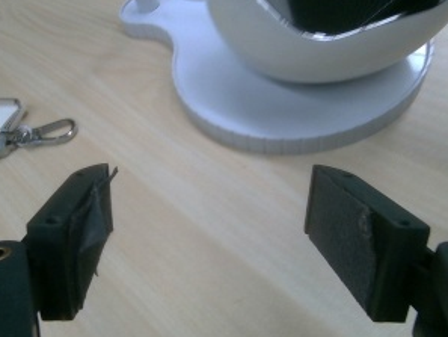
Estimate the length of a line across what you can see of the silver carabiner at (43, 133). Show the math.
Actual size ≈ 5.8 cm
Endpoints: (9, 139), (78, 129)
Size in pixels = sqrt((78 - 9)^2 + (139 - 129)^2) = 70 px
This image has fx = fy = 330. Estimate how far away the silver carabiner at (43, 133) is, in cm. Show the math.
Depth = focal length * actual size / size in pixels = 330 * 5.8 / 70 = 27.3 cm
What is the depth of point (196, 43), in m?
0.260
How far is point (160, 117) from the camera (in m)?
0.245
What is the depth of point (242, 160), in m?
0.207
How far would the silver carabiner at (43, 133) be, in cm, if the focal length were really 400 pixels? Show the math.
Depth = focal length * actual size / size in pixels = 400 * 5.8 / 70 = 33.1 cm
